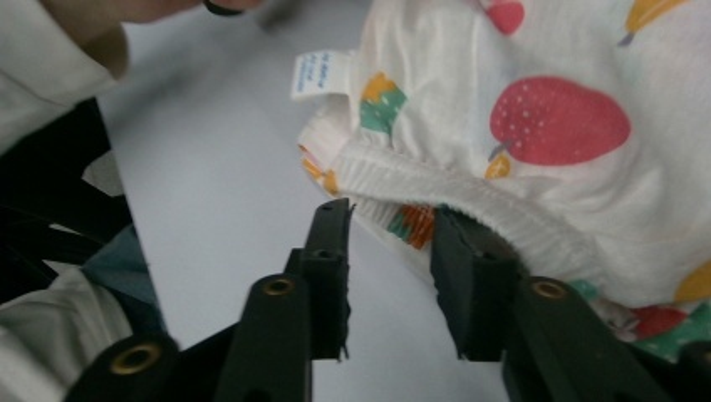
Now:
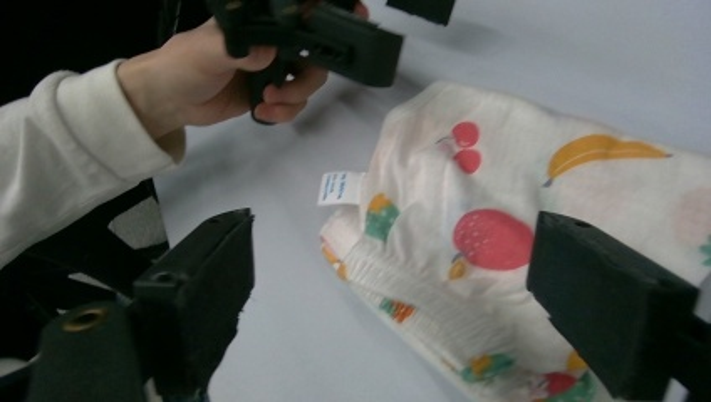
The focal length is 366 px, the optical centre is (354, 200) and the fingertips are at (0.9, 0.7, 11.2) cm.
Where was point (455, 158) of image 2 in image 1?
[486, 13]
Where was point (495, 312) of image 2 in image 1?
[565, 221]
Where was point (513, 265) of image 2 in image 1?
[588, 155]
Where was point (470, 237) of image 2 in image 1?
[517, 119]
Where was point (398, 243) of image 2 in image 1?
[409, 136]
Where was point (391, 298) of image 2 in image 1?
[407, 204]
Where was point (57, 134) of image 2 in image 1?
out of view
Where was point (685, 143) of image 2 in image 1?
out of view
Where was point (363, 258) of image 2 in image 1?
[359, 159]
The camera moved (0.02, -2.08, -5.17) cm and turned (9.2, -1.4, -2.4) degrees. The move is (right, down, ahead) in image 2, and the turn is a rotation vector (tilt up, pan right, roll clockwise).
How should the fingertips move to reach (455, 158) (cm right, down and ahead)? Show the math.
Match in image 1: (486, 13)
Lens distortion: small
Corrected for the turn = (486, 13) rotated by (-9.2, 1.4, 2.4) degrees = (494, 86)
Disparity in y = 86 - 158 = -72 px
Pixels from centre = 86 - 200 = -114 px
Depth = (focal length * move down - pixels from centre * move ahead) / disparity = (366 * (-2.08) - (-114) * (-5.17)) / (-72) = (-761.28 - 589.38) / (-72) = -1350.66 / (-72) = 18.8 cm
Right of the camera = (x - centre x) * depth / focal length = (455 - 354) * 18.8 / 366 = 5.2 cm
Down from the camera = (y - centre y) * depth / focal length = (158 - 200) * 18.8 / 366 = -2.2 cm
From the fingertips = (right, down, depth) - fingertips = (5.2, -2.2, 18.8) - (0.9, 0.7, 11.2) = (4.3, -2.9, 7.6) cm
Between the fingers? no
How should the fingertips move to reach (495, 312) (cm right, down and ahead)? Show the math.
Match in image 1: (565, 221)
Lens distortion: small
Corrected for the turn = (565, 221) rotated by (-9.2, 1.4, 2.4) degrees = (580, 291)
Disparity in x = 580 - 495 = 85 px
Pixels from centre = 580 - 354 = 226 px
Depth = (focal length * move right - pixels from centre * move ahead) / disparity = (366 * 0.02 - 226 * (-5.17)) / 85 = (7.32 - (-1168.42)) / 85 = 1175.74 / 85 = 13.8 cm
Right of the camera = (x - centre x) * depth / focal length = (495 - 354) * 13.8 / 366 = 5.3 cm
Down from the camera = (y - centre y) * depth / focal length = (312 - 200) * 13.8 / 366 = 4.2 cm
From the fingertips = (right, down, depth) - fingertips = (5.3, 4.2, 13.8) - (0.9, 0.7, 11.2) = (4.4, 3.5, 2.6) cm
Between the fingers? no
